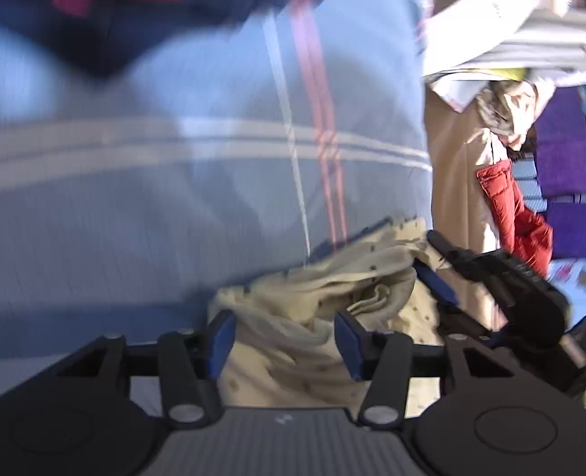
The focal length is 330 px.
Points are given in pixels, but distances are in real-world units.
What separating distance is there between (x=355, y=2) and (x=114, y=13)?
0.847 feet

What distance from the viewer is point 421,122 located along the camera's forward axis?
0.365 m

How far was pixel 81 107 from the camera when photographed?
11.8 centimetres

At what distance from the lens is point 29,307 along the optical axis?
103 millimetres

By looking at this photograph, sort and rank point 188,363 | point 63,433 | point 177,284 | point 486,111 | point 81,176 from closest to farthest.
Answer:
point 63,433
point 188,363
point 81,176
point 177,284
point 486,111

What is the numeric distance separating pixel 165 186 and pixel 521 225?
136.2 cm

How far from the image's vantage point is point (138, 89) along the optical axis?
0.139 metres

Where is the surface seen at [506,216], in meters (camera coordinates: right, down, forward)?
(0.682, -0.068, 0.897)

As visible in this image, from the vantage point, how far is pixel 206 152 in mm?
171

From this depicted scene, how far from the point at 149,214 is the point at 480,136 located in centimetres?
102.8

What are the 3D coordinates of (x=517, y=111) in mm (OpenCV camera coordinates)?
(679, -378, 775)

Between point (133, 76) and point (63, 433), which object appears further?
point (133, 76)

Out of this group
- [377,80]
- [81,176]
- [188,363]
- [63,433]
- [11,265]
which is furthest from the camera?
[377,80]

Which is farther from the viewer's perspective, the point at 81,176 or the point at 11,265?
the point at 81,176

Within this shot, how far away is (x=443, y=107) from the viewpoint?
93.5 centimetres

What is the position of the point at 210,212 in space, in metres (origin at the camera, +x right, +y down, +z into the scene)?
(-0.044, -0.014, 0.174)

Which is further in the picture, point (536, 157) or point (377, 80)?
point (536, 157)

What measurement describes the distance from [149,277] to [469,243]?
1.026 meters

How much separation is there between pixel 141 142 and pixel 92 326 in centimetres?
8.9

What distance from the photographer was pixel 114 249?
13.4cm

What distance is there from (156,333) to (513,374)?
151 millimetres

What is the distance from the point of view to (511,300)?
156mm

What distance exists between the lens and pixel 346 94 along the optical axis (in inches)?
10.07
